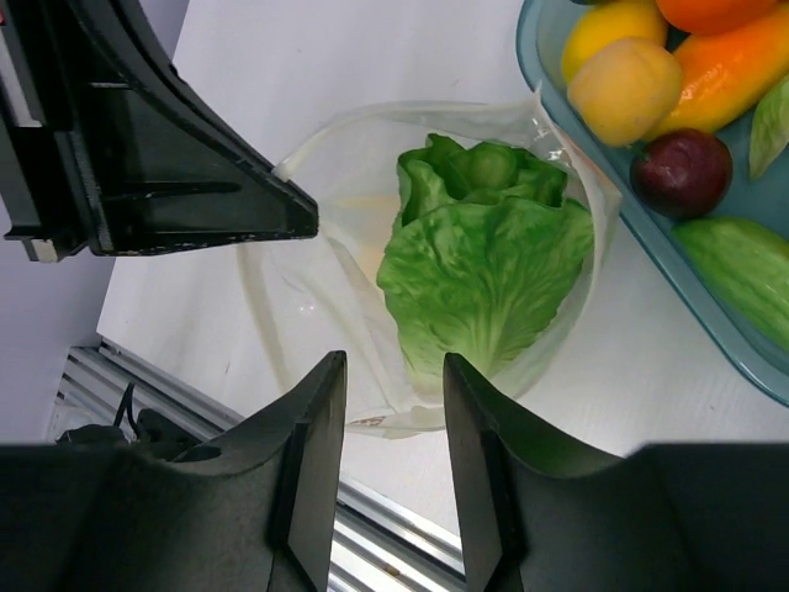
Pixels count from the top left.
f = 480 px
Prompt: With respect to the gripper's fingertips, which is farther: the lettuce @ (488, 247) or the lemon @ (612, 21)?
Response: the lemon

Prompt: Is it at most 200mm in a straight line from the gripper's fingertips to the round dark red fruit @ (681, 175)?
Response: no

